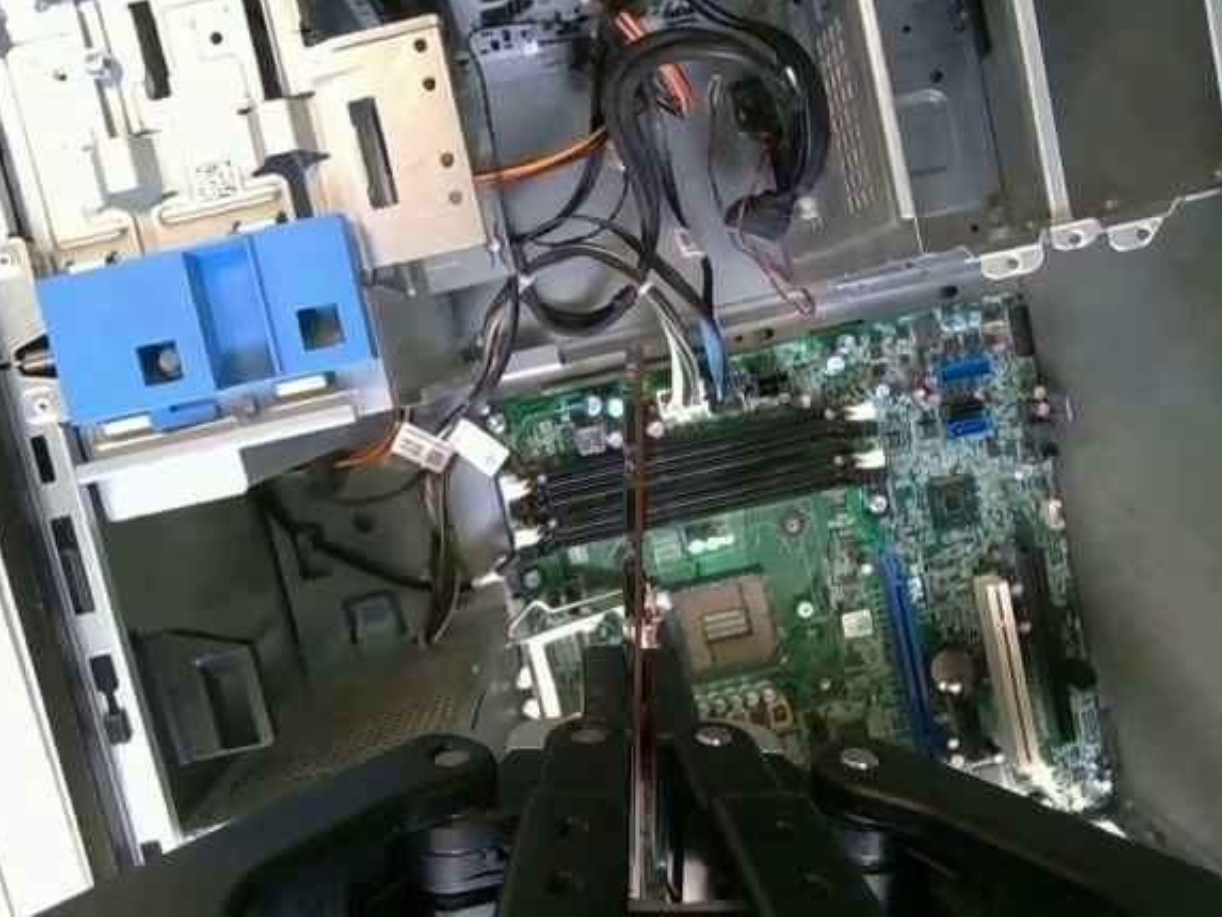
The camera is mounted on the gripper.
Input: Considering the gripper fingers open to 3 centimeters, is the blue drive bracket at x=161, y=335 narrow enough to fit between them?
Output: nope
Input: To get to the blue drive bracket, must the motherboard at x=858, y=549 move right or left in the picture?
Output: left
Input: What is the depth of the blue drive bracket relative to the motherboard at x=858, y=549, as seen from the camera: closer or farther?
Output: closer
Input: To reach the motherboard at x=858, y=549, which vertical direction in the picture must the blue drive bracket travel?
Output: down
